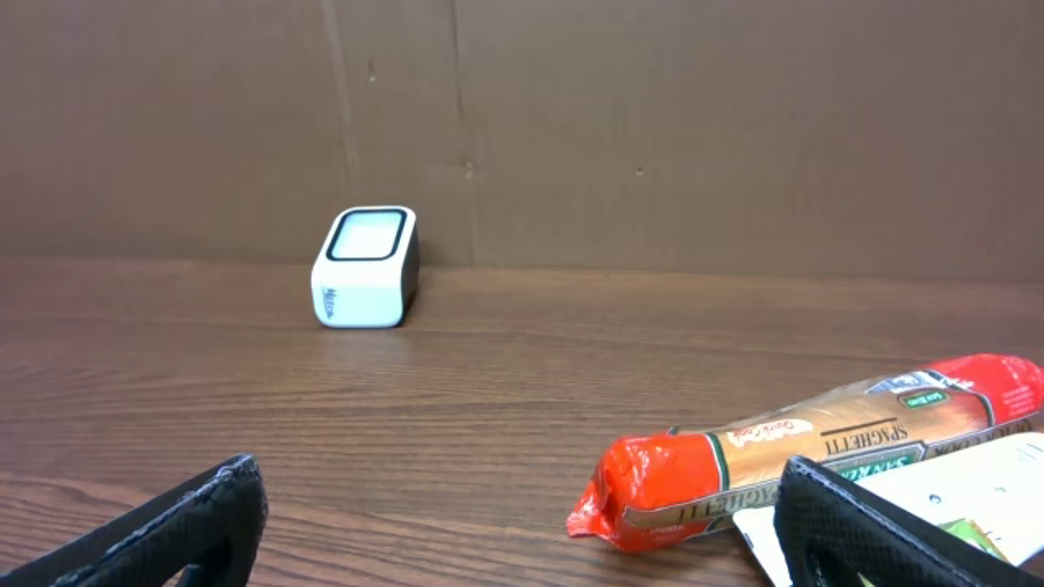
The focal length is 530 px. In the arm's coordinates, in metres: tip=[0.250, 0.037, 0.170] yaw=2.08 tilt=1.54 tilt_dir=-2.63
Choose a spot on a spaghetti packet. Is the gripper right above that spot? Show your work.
Spaghetti packet: at (816, 441)
Spot straight below the gripper: below the picture
Error right in the picture ~ 0.154 m
Error up in the picture ~ 0.147 m
Picture right, in the arm's axes = (cos(yaw), sin(yaw)) = (cos(2.08), sin(2.08)) = (-0.487, 0.873)
Picture up, in the arm's axes = (-sin(yaw), cos(yaw)) = (-0.873, -0.487)
Move = error right * picture right + error up * picture up = 0.154 * (-0.487, 0.873) + 0.147 * (-0.873, -0.487) = (-0.203, 0.063) m
Goal = tip + move = (0.250, 0.037) + (-0.203, 0.063) = (0.047, 0.100) m
Distance to move = sqrt((-0.203)**2 + 0.063**2) = 0.213 m
Lined up (within 0.02 m)? 0.213 >= 0.02, so no
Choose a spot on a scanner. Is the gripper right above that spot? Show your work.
Scanner: at (366, 268)
Spot straight below the gripper: below the picture
Error right in the picture ~ -0.153 m
Error up in the picture ~ 0.396 m
Picture right, in the arm's axes = (cos(yaw), sin(yaw)) = (cos(2.08), sin(2.08)) = (-0.487, 0.873)
Picture up, in the arm's axes = (-sin(yaw), cos(yaw)) = (-0.873, -0.487)
Move = error right * picture right + error up * picture up = -0.153 * (-0.487, 0.873) + 0.396 * (-0.873, -0.487) = (-0.271, -0.326) m
Goal = tip + move = (0.250, 0.037) + (-0.271, -0.326) = (-0.021, -0.289) m
Distance to move = sqrt((-0.271)**2 + (-0.326)**2) = 0.424 m
Lined up (within 0.02 m)? 0.424 >= 0.02, so no
